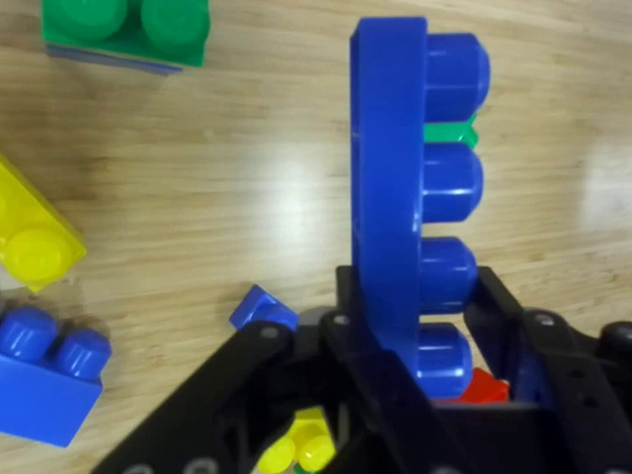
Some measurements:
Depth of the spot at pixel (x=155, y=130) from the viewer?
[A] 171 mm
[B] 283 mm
B
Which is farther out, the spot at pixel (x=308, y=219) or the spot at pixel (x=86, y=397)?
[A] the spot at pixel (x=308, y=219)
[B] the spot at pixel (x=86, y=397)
A
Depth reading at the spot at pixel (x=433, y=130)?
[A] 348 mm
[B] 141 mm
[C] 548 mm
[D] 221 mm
A
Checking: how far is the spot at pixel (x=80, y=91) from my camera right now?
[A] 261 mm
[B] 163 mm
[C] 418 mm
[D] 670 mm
A
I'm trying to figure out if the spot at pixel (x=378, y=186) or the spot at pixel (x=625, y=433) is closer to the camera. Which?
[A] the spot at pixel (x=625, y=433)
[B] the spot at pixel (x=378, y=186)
A
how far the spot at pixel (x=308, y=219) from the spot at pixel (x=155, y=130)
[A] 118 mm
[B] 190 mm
A
